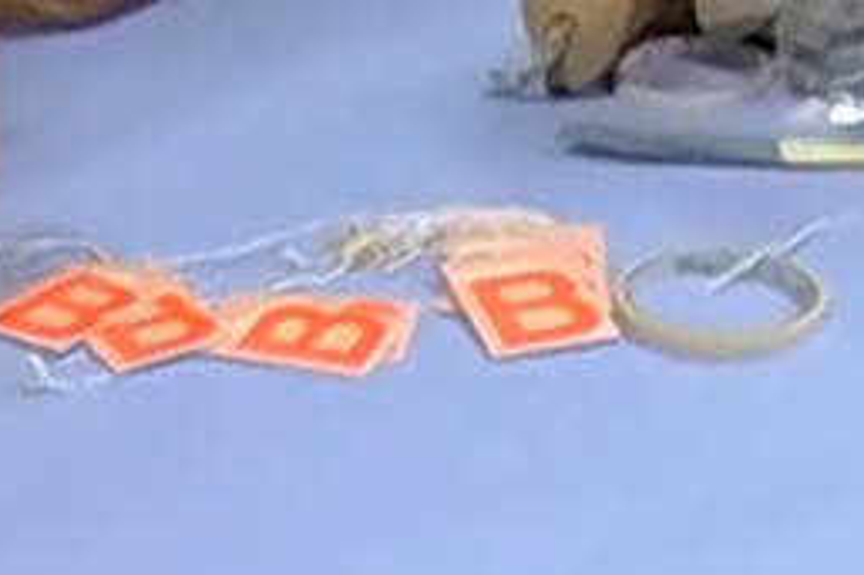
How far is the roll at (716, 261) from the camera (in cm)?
87.5
